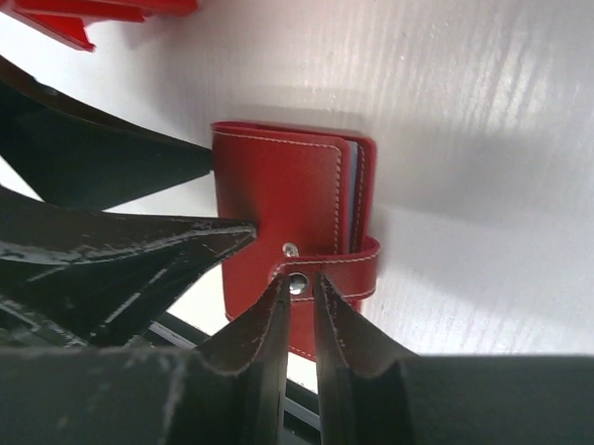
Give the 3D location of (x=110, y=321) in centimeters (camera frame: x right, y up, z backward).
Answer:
(-7.1, -3.7, -14.9)

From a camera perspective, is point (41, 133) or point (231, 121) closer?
point (41, 133)

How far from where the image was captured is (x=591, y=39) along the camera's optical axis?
0.360ft

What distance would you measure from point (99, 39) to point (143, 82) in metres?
0.041

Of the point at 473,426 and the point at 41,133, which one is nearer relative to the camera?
the point at 473,426

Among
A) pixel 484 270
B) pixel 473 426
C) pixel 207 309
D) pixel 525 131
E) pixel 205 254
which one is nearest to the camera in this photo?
pixel 473 426

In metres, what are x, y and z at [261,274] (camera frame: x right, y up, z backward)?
(-0.018, -0.026, -0.200)

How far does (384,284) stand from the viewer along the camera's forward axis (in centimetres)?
17.3

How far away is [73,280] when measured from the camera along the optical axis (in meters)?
0.131

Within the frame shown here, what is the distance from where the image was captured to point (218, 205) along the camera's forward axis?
20.4 centimetres

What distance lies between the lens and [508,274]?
0.467ft

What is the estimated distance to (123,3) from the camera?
0.157m

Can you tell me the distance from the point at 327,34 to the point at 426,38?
0.127 feet

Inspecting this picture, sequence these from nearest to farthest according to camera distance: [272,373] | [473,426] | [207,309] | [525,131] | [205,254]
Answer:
[473,426], [272,373], [525,131], [205,254], [207,309]

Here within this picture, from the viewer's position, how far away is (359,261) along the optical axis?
165mm

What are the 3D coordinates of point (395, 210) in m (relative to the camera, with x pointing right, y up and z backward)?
(0.040, 0.005, -0.159)

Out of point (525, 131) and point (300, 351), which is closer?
point (525, 131)

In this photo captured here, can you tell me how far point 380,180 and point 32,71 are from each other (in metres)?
0.257

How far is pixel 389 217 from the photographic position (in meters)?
0.162

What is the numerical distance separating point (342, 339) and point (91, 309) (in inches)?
4.00

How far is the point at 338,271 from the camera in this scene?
16.6 centimetres

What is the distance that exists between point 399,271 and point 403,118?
6.3 centimetres
